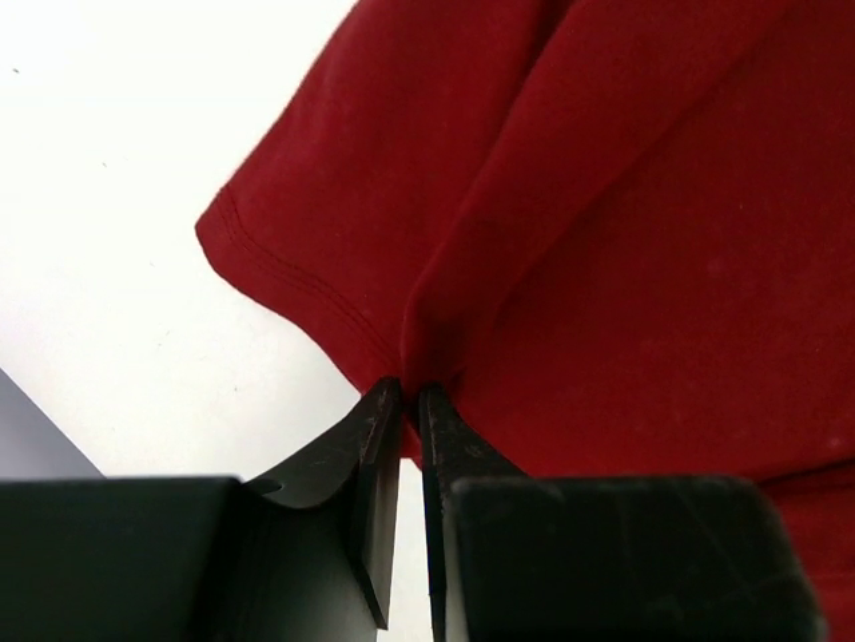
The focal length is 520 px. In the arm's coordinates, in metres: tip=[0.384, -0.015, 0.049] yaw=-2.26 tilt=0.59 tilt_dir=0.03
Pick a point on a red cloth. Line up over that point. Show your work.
Red cloth: at (561, 201)
Spot straight below the gripper: (418, 376)
Error right in the picture ≈ 0.034 m
Error up in the picture ≈ 0.051 m
Picture right, in the arm's axes = (cos(yaw), sin(yaw)) = (cos(-2.26), sin(-2.26)) = (-0.636, -0.772)
Picture up, in the arm's axes = (-sin(yaw), cos(yaw)) = (0.772, -0.636)
Move = error right × picture right + error up × picture up = 0.034 × (-0.636, -0.772) + 0.051 × (0.772, -0.636) = (0.018, -0.059) m
Target = tip + move = (0.384, -0.015) + (0.018, -0.059) = (0.402, -0.074) m
Distance to move = √(0.018² + (-0.059)²) = 0.062 m
Lined up already (within 0.02 m)? 0.062 ≥ 0.02, so no
